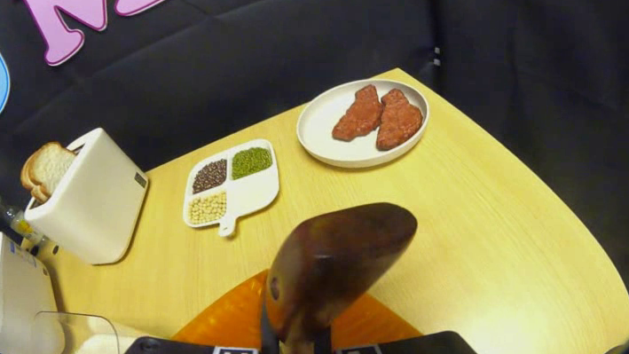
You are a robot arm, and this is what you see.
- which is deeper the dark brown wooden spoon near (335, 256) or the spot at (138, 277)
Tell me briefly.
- My answer is the spot at (138, 277).
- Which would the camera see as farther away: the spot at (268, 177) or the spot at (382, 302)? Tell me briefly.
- The spot at (268, 177) sits farther back.
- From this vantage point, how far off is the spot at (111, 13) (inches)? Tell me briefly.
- Looks like 14 inches.
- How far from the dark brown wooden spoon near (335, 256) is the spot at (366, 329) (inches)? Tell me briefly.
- Straight line: 2 inches.
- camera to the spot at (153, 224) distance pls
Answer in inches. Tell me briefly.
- 16 inches, roughly.
